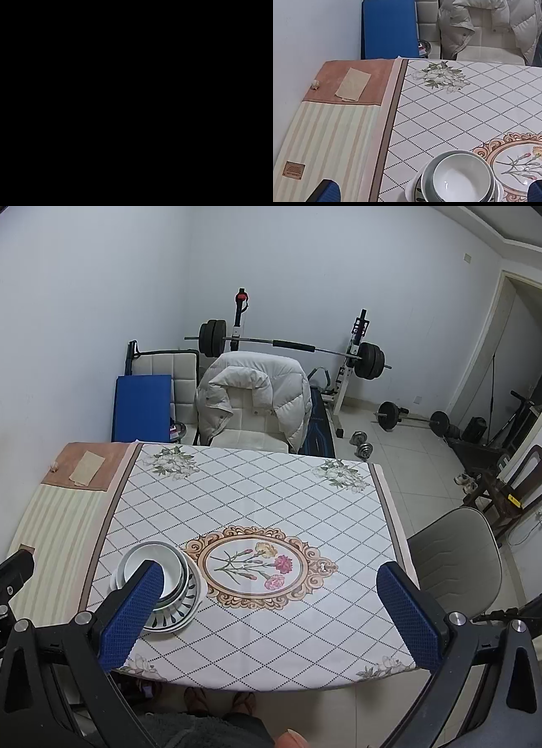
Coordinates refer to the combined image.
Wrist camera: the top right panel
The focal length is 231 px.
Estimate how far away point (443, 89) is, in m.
0.744
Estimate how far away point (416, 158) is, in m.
0.604
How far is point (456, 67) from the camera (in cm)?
80.4
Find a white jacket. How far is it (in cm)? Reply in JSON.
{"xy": [500, 8], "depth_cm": 113.2}
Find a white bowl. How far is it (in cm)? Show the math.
Location: (458, 182)
Edge pixels: (433, 184), (491, 177)
Size in pixels = √((491 - 433)² + (184 - 177)²) = 58 px
Actual size ≈ 11.9 cm
Depth = focal length · actual size / size in pixels = 231 · 11.9 / 58 = 47.4 cm
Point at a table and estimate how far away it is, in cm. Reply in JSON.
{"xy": [506, 98], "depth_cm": 71.0}
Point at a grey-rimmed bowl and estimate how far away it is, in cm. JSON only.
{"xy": [429, 176], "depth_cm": 46.8}
